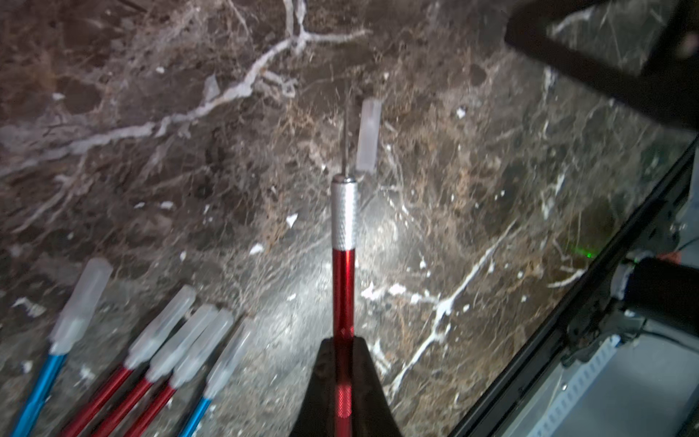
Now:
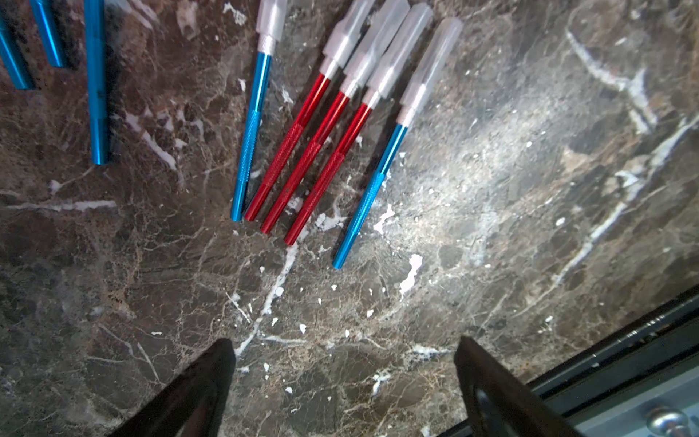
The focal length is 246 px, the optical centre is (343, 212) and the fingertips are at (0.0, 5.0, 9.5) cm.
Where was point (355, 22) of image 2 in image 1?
[165, 327]
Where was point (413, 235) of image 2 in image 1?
out of view
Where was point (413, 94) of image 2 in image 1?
[216, 377]
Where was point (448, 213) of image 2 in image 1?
out of view
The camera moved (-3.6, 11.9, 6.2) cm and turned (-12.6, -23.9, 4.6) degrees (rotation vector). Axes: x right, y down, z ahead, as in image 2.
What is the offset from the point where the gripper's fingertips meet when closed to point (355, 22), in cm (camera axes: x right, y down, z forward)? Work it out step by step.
Same point in image 1: (165, 327)
Lens distortion: small
Without the rotation = (165, 327) rotated by (12.6, 23.9, -4.6) degrees = (303, 260)
Shift in y = 260 - 22 = 238 px
Pixels from centre = 260 - 212 = 48 px
Depth = (focal length × move down - pixels from centre × move ahead) / shift = (246 × 11.9 - 48 × 6.2) / 238 = (2927.4 - 297.6) / 238 = 2629.8 / 238 = 11.0 cm
Right of the camera ≈ 0.6 cm
Down from the camera ≈ -7.9 cm
Offset = (right, down, depth) - fingertips = (0.6, -7.9, 11.0) - (0.0, 5.0, 9.5) = (0.6, -12.9, 1.5) cm
Between the fingers? no
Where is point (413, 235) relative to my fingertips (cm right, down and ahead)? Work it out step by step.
Same point in image 1: out of view, so can't triangulate
Depth ≈ 16.3 cm
Right of the camera = (x - centre x) × depth / focal length = (413 - 343) × 16.3 / 246 = 4.6 cm
Down from the camera = (y - centre y) × depth / focal length = (235 - 212) × 16.3 / 246 = 1.5 cm
Offset = (right, down, depth) - fingertips = (4.6, 1.5, 16.3) - (0.0, 5.0, 9.5) = (4.6, -3.5, 6.8) cm
Between the fingers? no
